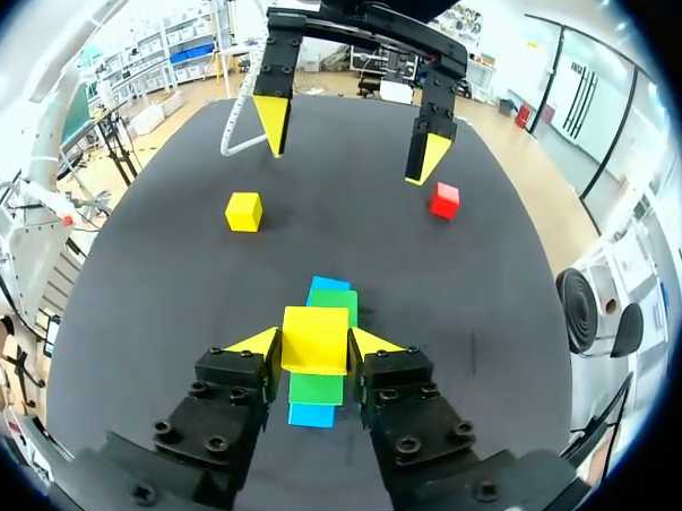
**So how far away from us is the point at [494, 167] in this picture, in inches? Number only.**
14.7

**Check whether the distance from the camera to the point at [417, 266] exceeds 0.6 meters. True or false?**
false

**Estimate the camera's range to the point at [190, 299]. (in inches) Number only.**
7.7

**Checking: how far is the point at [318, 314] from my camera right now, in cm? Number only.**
10.3

